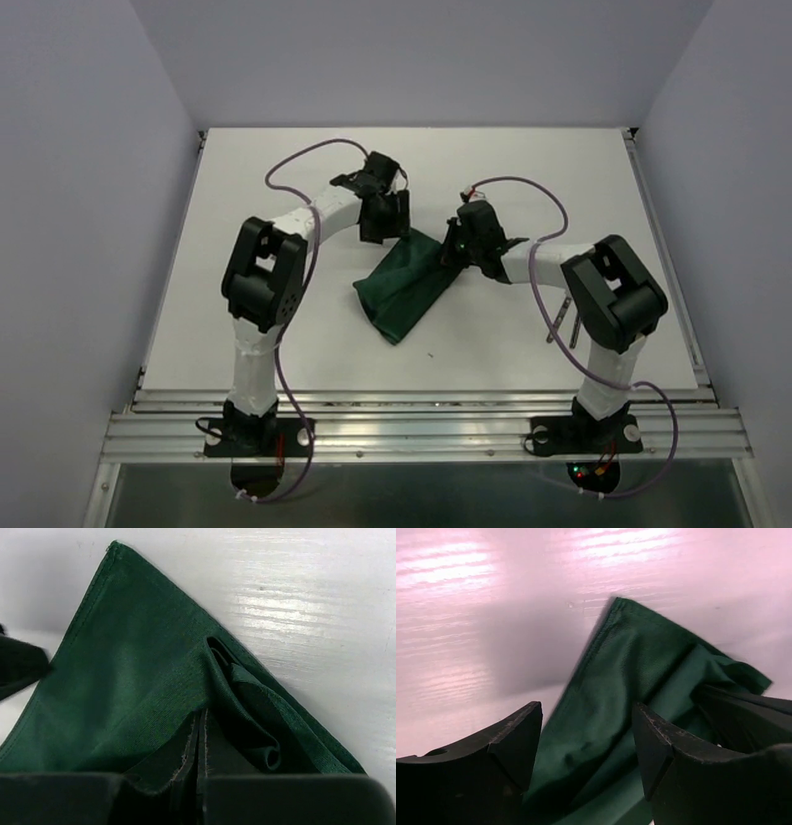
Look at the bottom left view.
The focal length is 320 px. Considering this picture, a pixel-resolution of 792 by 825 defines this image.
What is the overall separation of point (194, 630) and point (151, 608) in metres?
0.028

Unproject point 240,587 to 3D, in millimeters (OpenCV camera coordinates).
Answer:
(19, -40, 143)

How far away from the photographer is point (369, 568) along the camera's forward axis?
118 mm

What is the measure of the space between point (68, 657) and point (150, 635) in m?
0.062

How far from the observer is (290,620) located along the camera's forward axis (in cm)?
13.4

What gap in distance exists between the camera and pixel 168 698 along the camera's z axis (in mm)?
160

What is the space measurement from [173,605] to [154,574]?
19 mm

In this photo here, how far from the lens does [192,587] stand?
0.503 feet

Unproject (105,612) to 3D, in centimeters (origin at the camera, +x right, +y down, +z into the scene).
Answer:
(-5.0, -3.5, 17.8)

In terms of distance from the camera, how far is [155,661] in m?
0.164

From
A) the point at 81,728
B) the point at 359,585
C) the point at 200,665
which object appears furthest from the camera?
the point at 81,728

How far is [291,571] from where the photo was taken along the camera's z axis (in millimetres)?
131

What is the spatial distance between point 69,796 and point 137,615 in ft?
0.467

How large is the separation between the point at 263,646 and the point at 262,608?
1.7 centimetres

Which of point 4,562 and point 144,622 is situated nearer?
point 144,622

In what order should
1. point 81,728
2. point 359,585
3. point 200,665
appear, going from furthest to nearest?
1. point 81,728
2. point 200,665
3. point 359,585

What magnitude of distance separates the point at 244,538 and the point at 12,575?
159mm

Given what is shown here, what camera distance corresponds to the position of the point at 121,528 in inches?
6.61

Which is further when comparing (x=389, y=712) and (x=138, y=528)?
(x=138, y=528)

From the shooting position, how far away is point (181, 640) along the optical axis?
0.155 meters

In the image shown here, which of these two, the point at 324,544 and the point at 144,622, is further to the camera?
the point at 144,622

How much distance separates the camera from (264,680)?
0.138 metres

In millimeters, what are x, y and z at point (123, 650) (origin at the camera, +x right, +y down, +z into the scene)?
(-40, -14, 175)
